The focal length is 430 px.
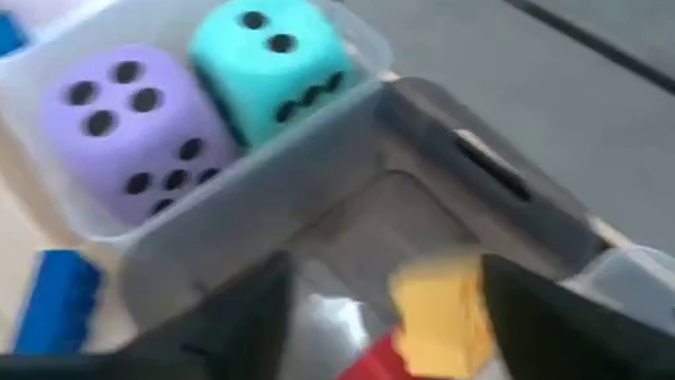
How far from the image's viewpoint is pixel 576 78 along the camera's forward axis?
153.8 cm

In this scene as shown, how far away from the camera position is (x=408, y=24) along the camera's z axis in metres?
1.679

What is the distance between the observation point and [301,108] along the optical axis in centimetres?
26.5

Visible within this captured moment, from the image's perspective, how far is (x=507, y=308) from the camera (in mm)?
91

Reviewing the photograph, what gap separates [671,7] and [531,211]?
2.117m

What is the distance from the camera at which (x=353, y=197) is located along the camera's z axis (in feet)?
0.978

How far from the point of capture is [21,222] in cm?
29.2

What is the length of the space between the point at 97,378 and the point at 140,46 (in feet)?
0.837

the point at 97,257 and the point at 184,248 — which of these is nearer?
the point at 184,248

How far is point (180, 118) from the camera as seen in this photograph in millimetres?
232

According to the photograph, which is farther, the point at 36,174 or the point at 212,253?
the point at 36,174

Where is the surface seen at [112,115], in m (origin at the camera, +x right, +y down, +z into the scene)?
(-0.117, -0.039, 0.229)

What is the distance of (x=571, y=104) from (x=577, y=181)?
32.0 centimetres

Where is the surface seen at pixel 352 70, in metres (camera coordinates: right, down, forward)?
(0.009, -0.074, 0.270)

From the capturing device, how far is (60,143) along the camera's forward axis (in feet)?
0.733

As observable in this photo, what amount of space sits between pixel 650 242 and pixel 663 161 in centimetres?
31.9

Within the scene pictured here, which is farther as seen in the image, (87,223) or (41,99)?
(41,99)

